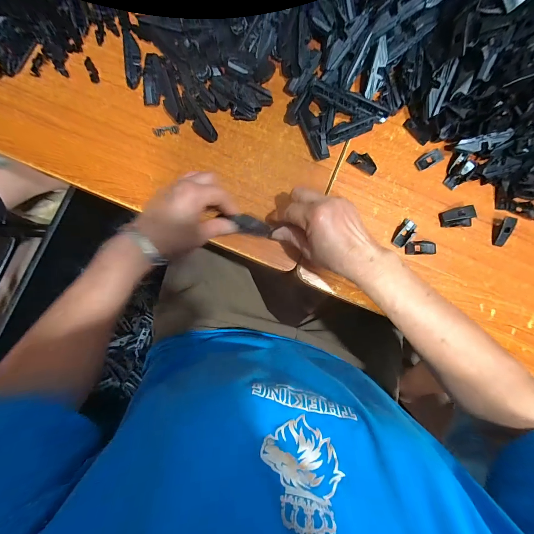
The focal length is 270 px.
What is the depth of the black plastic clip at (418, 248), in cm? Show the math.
Edges: (404, 247), (436, 247)
Physical span ~ 4.4 cm
Span in pixels = 436 - 404 = 32 px
Distance from the camera = focal length * physical span / span in pixels = 270 * 4.4 / 32 = 37.1 cm
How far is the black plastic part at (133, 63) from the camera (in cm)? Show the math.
Edges: (129, 30), (135, 89)
Physical span ~ 8.1 cm
Span in pixels = sqrt((135 - 129)**2 + (89 - 30)**2) = 59 px
Distance from the camera = focal length * physical span / span in pixels = 270 * 8.1 / 59 = 37.1 cm
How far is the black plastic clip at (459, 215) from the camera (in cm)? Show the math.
Edges: (438, 219), (476, 214)
Physical span ~ 5.3 cm
Span in pixels = sqrt((476 - 438)**2 + (219 - 214)**2) = 38 px
Distance from the camera = focal length * physical span / span in pixels = 270 * 5.3 / 38 = 37.7 cm
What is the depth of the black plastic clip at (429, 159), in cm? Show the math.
Edges: (415, 166), (443, 151)
Physical span ~ 4.6 cm
Span in pixels = sqrt((443 - 415)**2 + (166 - 151)**2) = 32 px
Distance from the camera = focal length * physical span / span in pixels = 270 * 4.6 / 32 = 38.8 cm
